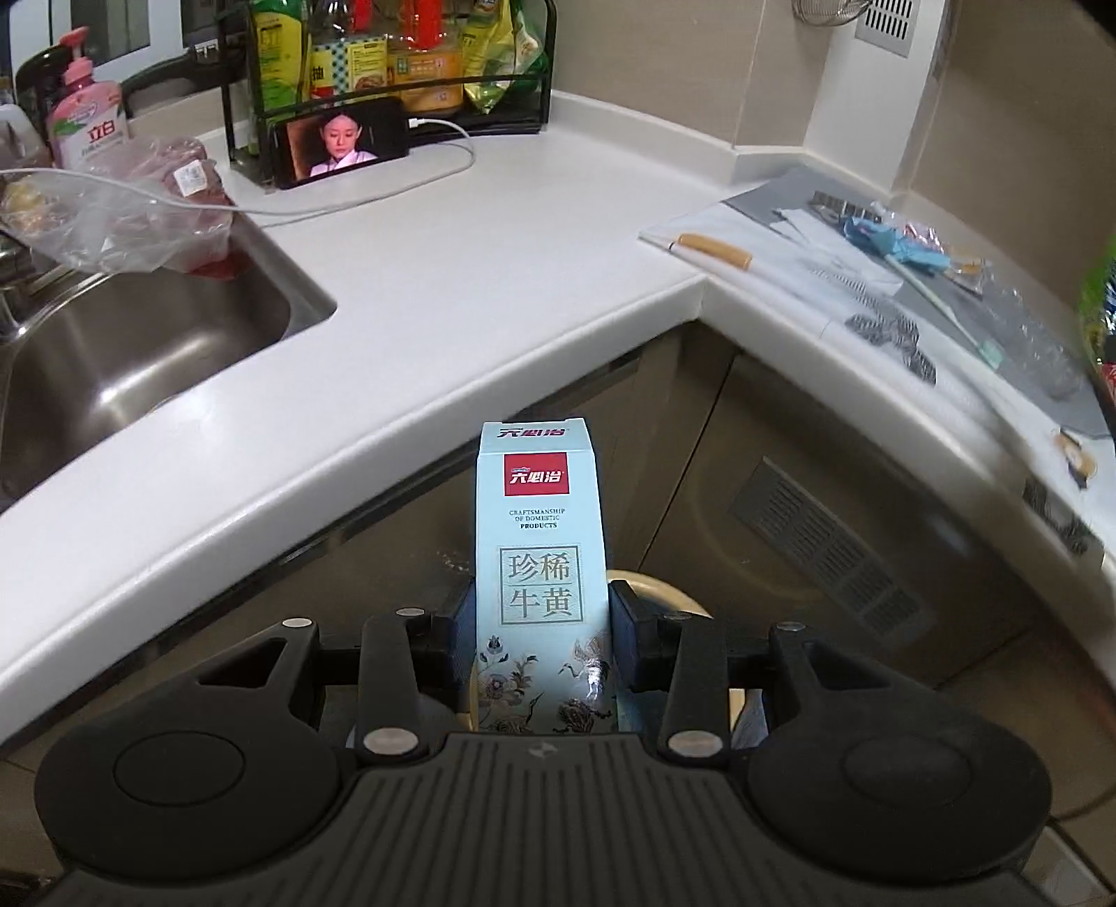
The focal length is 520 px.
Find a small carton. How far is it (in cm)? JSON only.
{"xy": [544, 647], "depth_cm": 14.2}
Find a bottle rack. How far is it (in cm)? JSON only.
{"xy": [521, 111], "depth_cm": 60.6}
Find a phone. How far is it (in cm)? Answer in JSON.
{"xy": [347, 137], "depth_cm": 46.0}
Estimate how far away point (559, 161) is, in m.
0.54
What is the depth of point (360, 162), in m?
0.49
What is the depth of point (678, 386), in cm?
47.4
